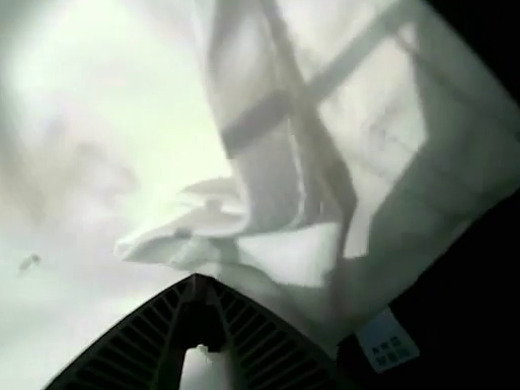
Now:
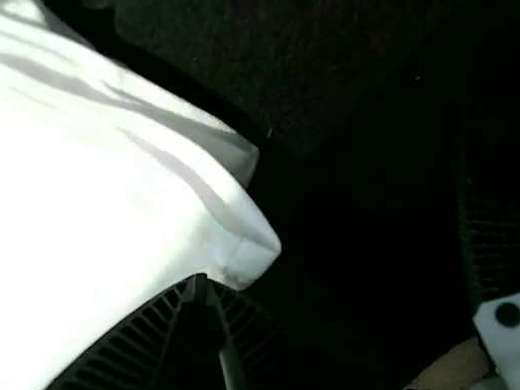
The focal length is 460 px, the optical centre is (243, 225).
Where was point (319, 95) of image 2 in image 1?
out of view
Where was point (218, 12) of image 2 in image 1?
out of view
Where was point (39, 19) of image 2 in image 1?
out of view
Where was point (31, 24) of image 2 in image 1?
out of view
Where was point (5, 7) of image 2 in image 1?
out of view
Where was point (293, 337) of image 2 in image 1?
on the gripper
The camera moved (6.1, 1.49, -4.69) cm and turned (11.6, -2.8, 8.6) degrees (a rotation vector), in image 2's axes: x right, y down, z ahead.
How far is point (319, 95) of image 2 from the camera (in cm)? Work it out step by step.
Match in image 1: out of view, so can't triangulate
Depth by eye ~ 15.1 cm
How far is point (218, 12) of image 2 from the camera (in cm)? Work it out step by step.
Match in image 1: out of view, so can't triangulate
Depth by eye ~ 14.1 cm
